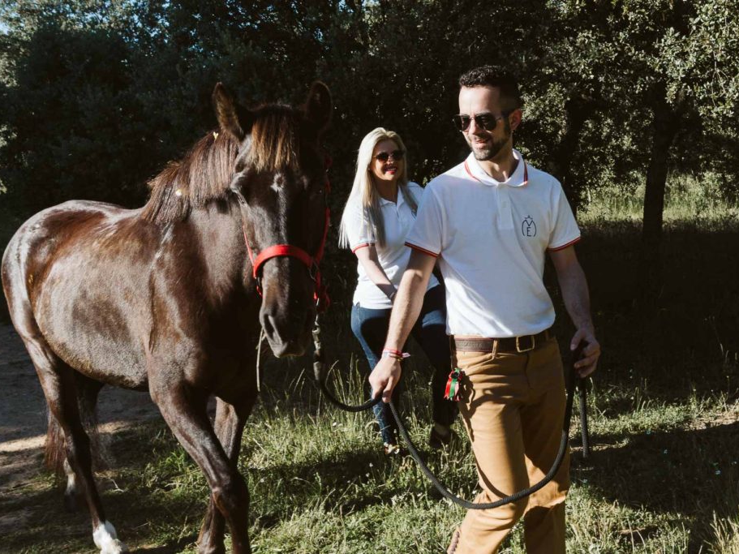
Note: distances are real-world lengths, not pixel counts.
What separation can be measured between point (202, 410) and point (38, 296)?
164 cm

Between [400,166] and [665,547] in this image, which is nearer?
[665,547]

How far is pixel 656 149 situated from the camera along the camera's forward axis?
7.74m

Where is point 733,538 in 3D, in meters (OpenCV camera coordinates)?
(1.61, 1.16, 2.98)

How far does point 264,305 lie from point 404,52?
17.1ft

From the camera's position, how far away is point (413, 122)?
7.64m

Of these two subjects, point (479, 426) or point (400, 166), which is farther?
point (400, 166)

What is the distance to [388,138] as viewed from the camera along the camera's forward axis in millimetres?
4092

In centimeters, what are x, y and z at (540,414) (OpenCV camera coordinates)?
(66, 53, 260)

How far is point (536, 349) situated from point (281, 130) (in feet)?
4.33

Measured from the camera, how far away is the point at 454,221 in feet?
8.24

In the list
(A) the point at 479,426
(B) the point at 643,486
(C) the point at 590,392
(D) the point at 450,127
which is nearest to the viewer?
(A) the point at 479,426

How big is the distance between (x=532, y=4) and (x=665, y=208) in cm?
836

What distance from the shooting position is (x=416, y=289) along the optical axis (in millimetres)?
2522

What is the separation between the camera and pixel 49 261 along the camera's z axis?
13.7ft

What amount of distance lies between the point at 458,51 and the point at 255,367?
16.5ft

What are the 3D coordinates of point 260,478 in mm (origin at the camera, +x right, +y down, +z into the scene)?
(-671, 1242, 4215)

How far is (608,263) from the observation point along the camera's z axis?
9.23 metres

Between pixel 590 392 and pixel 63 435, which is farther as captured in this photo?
pixel 590 392

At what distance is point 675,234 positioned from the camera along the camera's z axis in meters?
10.7

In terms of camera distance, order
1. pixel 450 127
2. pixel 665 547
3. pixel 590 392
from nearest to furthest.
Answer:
pixel 665 547 < pixel 590 392 < pixel 450 127

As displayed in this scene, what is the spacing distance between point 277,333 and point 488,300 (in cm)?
80

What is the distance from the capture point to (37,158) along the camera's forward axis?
9660 mm
